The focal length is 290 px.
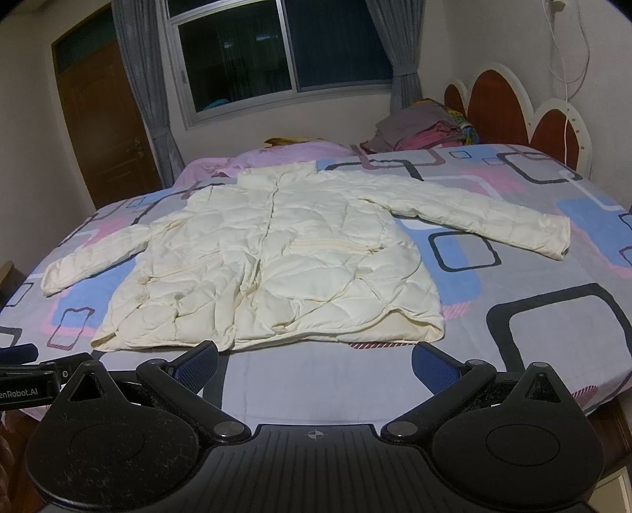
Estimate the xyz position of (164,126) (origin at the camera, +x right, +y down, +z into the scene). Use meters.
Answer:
(-1.150, -1.081, 1.752)

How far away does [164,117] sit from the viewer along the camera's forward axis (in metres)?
1.72

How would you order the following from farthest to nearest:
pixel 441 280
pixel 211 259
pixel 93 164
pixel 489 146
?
pixel 93 164 > pixel 489 146 > pixel 211 259 > pixel 441 280

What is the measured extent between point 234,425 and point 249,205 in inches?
23.90

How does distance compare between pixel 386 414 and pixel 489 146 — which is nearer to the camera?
pixel 386 414

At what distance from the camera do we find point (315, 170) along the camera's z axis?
708 mm

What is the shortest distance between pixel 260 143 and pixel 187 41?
3.447 feet

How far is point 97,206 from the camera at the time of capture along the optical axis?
6.883 ft

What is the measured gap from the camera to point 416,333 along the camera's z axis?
1.006 feet

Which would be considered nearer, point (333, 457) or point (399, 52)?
point (333, 457)

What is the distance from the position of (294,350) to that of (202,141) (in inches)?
84.38

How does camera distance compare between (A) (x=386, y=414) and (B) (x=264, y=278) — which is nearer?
(A) (x=386, y=414)

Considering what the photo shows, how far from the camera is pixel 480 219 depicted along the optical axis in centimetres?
44.9

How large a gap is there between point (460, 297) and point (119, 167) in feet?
8.52

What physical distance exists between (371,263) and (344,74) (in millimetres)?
1984

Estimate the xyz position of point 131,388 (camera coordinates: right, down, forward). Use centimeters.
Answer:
(-5.9, 3.6, 7.2)

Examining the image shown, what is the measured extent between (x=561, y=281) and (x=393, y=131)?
1.57 metres

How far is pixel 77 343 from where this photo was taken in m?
0.36

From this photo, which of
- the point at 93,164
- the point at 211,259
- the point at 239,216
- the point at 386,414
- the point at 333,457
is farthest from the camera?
the point at 93,164

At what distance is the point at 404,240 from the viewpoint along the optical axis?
0.42m

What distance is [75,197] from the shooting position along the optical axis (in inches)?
75.89

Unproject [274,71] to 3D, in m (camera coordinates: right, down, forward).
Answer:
(-0.330, -1.452, 1.737)

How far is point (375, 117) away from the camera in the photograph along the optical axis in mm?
1922
